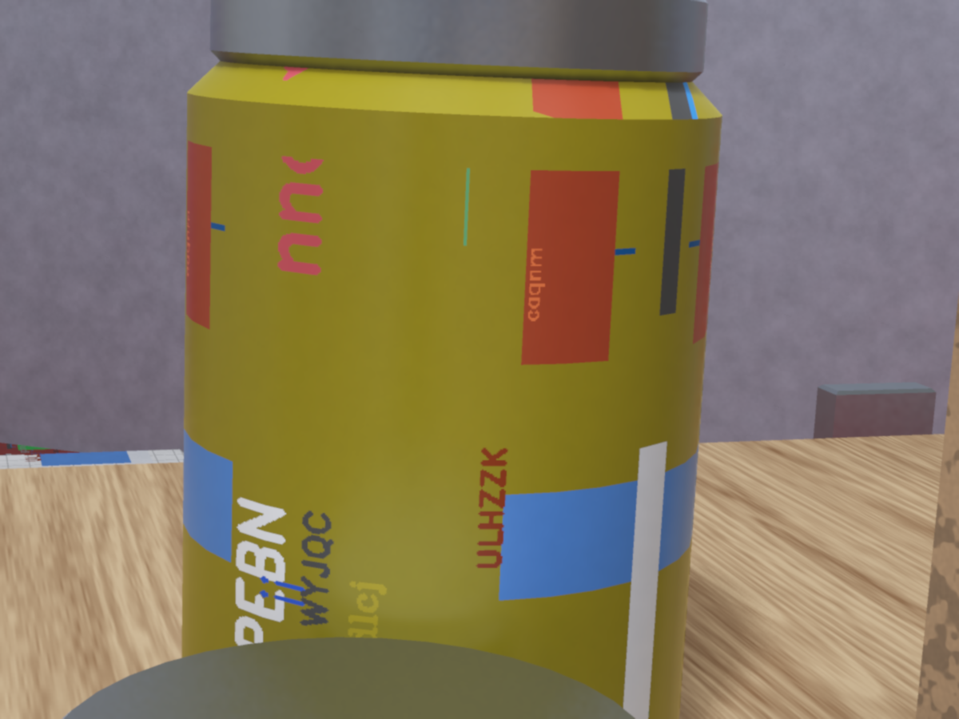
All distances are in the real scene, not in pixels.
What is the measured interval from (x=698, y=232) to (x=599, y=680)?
0.238 feet

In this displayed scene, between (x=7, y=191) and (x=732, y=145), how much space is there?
1.644 meters

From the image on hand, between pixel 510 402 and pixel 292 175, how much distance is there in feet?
0.152

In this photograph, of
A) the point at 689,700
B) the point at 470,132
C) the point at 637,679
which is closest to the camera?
the point at 470,132

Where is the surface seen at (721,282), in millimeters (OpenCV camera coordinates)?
(489, -156, 3307)

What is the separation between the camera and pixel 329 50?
0.782ft

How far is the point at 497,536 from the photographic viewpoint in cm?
24.5

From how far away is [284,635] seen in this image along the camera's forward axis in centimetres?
25.4

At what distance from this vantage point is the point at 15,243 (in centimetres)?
373.8

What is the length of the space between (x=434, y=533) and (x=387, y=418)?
0.019m

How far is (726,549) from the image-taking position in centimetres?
41.2

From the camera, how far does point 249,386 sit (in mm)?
251

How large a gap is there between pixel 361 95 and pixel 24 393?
12.186ft

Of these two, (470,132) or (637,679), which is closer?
(470,132)

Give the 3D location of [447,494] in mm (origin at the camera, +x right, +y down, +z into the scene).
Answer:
(-5, 20, 243)

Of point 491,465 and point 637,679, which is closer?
point 491,465

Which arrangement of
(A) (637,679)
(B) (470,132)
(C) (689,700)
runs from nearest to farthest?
(B) (470,132) → (A) (637,679) → (C) (689,700)

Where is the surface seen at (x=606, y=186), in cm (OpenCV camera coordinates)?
(1.9, -2.5, 24.1)

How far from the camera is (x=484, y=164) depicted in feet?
0.768

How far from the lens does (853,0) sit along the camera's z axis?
3.143 meters

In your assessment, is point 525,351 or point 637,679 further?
point 637,679

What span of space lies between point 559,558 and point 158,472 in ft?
0.766

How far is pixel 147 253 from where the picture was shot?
3.650 metres
